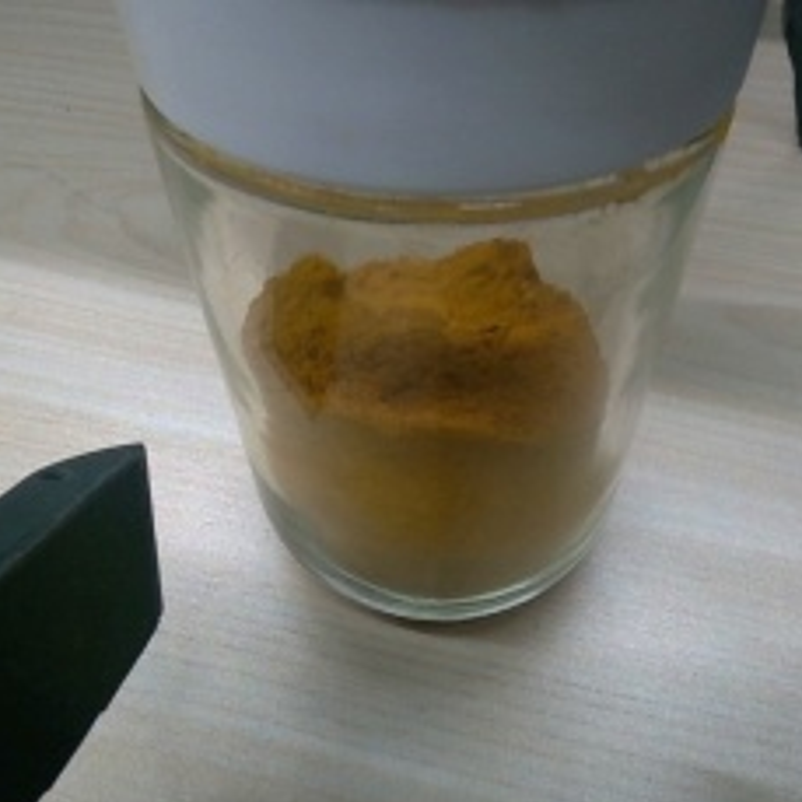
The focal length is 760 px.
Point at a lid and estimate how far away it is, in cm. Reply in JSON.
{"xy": [422, 96], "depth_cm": 5.3}
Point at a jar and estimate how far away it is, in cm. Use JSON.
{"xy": [439, 155], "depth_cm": 5.6}
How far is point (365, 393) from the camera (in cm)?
7.7
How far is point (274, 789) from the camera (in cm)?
10.8
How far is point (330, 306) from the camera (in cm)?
6.9
